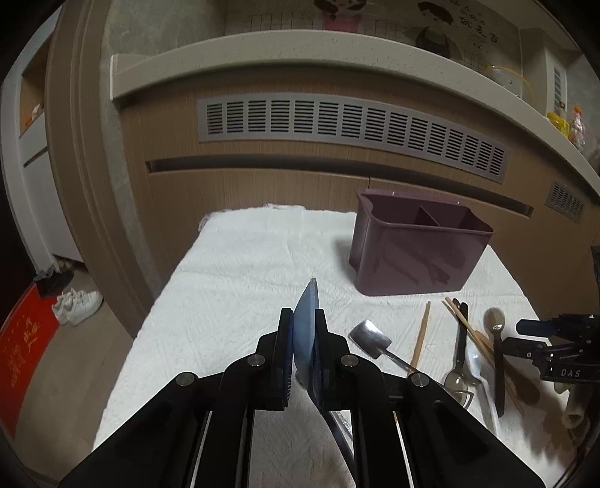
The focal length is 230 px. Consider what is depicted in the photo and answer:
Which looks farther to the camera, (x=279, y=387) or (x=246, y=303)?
(x=246, y=303)

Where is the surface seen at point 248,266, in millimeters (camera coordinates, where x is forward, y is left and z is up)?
(309, 73, -18)

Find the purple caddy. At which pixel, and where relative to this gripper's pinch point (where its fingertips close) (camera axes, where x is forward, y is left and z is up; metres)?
(416, 252), offset (0.107, -0.130, 0.036)

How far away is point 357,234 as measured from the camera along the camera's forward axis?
0.29m

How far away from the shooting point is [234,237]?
36.2cm

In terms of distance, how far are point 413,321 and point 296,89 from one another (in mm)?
364

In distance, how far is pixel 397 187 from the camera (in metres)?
0.37

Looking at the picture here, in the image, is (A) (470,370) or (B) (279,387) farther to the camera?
(A) (470,370)

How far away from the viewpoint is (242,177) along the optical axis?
38.7 cm

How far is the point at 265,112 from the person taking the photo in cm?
31.5

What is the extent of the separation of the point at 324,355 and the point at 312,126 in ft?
1.12

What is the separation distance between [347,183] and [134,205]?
46.8 centimetres

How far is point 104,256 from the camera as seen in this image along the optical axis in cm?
36.1

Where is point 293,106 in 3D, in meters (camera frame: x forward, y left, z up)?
(0.307, 0.013, 0.227)

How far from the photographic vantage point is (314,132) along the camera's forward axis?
0.33 metres

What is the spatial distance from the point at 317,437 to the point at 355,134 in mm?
390

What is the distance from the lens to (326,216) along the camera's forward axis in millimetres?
405

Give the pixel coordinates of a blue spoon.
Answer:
[306, 330]

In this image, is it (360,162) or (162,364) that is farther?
(360,162)
